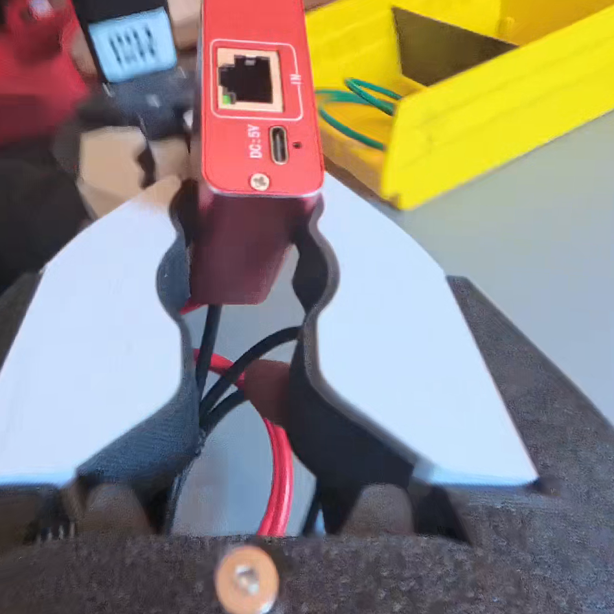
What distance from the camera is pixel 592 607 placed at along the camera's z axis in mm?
61

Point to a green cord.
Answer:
(359, 98)

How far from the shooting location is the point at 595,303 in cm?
33.1

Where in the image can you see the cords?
[208,334]

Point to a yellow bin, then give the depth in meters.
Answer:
(535, 65), 0.358 meters

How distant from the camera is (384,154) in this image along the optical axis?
381 millimetres

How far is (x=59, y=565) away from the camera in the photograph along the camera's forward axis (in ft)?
0.176

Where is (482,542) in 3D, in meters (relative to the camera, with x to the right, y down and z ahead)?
(0.018, 0.024, 0.064)

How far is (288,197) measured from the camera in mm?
98

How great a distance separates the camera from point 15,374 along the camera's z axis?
2.89 inches

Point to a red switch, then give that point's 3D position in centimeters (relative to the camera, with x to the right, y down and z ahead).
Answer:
(255, 78), at (-1.1, -4.9, 10.2)

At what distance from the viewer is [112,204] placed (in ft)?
0.557

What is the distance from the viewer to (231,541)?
0.187ft

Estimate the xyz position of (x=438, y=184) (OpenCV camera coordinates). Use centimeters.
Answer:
(9.7, -10.0, 40.2)
